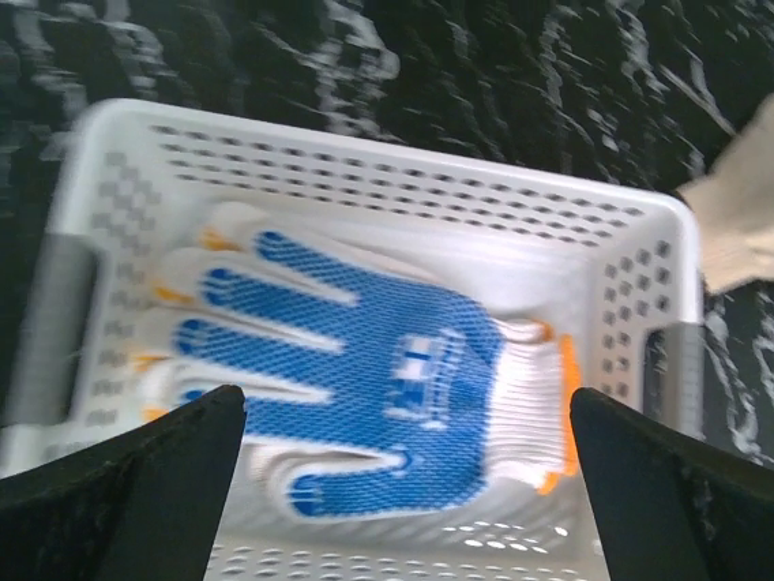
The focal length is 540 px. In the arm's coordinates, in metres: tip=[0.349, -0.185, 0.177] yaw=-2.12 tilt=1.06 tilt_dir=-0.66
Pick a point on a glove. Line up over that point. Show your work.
Glove: at (771, 205)
Spot straight below the gripper: (357, 413)
Error right in the image: about 0.289 m
Error up in the image: about 0.149 m
Image right, in the arm's axes = (cos(yaw), sin(yaw)) = (cos(-2.12), sin(-2.12)) = (-0.522, -0.853)
Image up, in the arm's axes = (-sin(yaw), cos(yaw)) = (0.853, -0.522)
Move = error right * image right + error up * image up = 0.289 * (-0.522, -0.853) + 0.149 * (0.853, -0.522) = (-0.024, -0.324) m
New position = tip + move = (0.349, -0.185) + (-0.024, -0.324) = (0.325, -0.509) m
Length of the move = sqrt((-0.024)^2 + (-0.324)^2) = 0.325 m
Lined up to begin with (within 0.02 m)? 0.325 >= 0.02, so no
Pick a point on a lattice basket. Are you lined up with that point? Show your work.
Lattice basket: at (590, 258)
Spot straight below the gripper: (357, 413)
Error right in the image: about 0.149 m
Error up in the image: about 0.102 m
Image right, in the arm's axes = (cos(yaw), sin(yaw)) = (cos(-2.12), sin(-2.12)) = (-0.522, -0.853)
Image up, in the arm's axes = (-sin(yaw), cos(yaw)) = (0.853, -0.522)
Move = error right * image right + error up * image up = 0.149 * (-0.522, -0.853) + 0.102 * (0.853, -0.522) = (0.009, -0.180) m
New position = tip + move = (0.349, -0.185) + (0.009, -0.180) = (0.358, -0.365) m
Length of the move = sqrt(0.009^2 + (-0.180)^2) = 0.180 m
Lined up (within 0.02 m)? 0.180 >= 0.02, so no
